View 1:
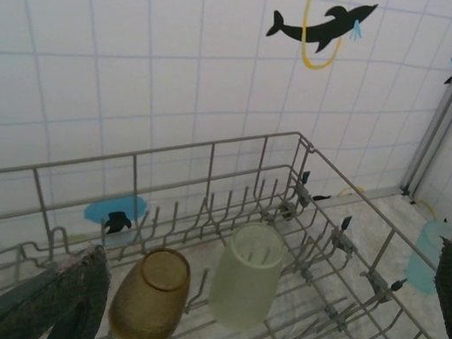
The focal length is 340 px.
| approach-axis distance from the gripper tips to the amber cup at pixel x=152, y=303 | 13.3 cm. |
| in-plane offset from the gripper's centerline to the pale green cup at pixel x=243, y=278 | Left by 2.7 cm, then down by 20.1 cm. |
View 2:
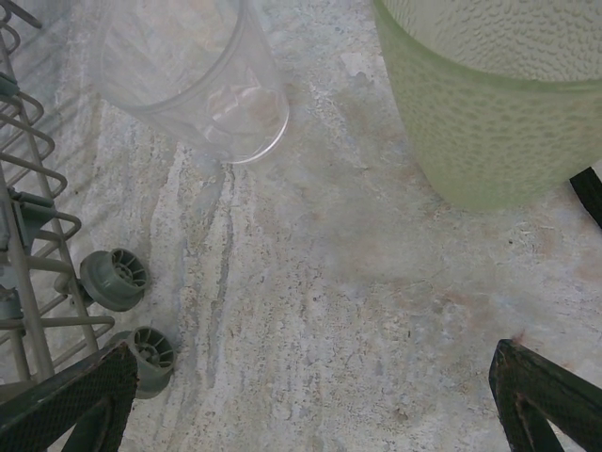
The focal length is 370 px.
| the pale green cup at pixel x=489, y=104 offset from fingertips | Right by 3.4 cm, then up by 6.3 cm, then forward by 0.4 cm. |
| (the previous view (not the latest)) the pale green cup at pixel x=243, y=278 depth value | 33.9 cm. |
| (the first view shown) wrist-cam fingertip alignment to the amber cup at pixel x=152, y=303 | Left by 10.6 cm, then down by 19.2 cm. |
